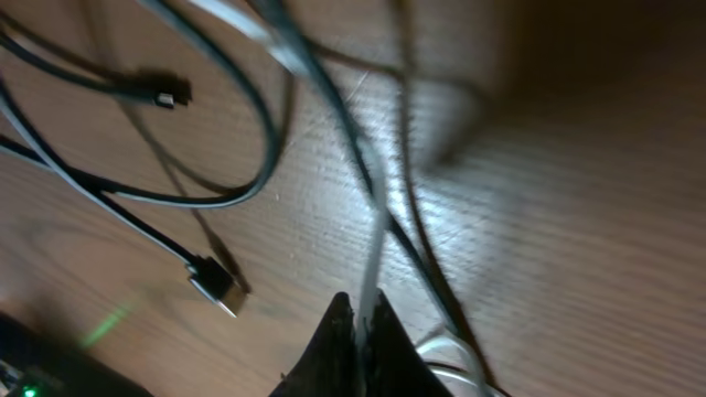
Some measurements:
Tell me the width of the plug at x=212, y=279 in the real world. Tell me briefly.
The plug at x=212, y=279: about 0.015 meters.
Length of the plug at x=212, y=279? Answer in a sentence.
It measures roughly 0.034 meters.
